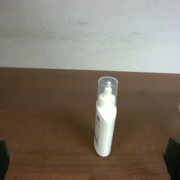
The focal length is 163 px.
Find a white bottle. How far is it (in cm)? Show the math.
Location: (106, 117)
Opposite edges: (95, 116), (115, 117)
Apparent size = √((115 - 95)² + (117 - 116)²) = 20 px
True size ≈ 3.1 cm
Distance = focal length · true size / apparent size = 163 · 3.1 / 20 = 25.3 cm
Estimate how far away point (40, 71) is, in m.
0.598
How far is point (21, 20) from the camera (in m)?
0.540
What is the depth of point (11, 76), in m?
0.554
